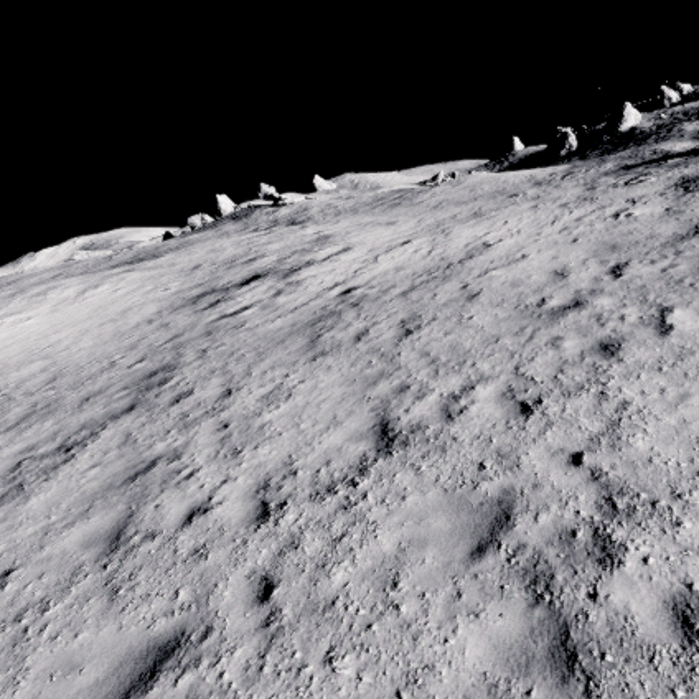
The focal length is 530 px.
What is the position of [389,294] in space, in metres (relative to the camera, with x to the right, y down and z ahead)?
(1.08, -1.47, 14.38)

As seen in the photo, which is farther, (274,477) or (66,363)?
(66,363)

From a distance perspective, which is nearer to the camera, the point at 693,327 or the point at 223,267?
the point at 693,327

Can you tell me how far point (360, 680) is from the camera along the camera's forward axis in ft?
15.2

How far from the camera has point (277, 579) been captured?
19.4 ft

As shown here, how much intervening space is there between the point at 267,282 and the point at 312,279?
1836mm

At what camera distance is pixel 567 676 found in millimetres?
4309

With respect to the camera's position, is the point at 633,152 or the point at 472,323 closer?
the point at 472,323

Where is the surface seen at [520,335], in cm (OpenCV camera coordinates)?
(328, -25, 1028)

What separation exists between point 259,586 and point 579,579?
338 cm

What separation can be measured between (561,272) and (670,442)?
23.3 ft

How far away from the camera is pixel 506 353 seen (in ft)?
31.8

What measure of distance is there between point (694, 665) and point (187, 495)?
6.33m

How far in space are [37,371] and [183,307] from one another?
478 centimetres

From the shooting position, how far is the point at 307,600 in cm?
555

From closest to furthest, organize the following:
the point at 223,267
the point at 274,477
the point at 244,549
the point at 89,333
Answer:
the point at 244,549 < the point at 274,477 < the point at 89,333 < the point at 223,267

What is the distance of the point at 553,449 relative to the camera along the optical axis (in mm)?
6987

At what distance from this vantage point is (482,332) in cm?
1082

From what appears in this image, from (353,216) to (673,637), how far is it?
32.7 meters

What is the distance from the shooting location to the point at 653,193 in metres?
18.4

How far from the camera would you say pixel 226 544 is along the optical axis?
6612mm

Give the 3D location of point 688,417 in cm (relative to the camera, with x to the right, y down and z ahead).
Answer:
(443, 91, 699)

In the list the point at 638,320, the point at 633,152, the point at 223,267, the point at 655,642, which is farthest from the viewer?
the point at 633,152
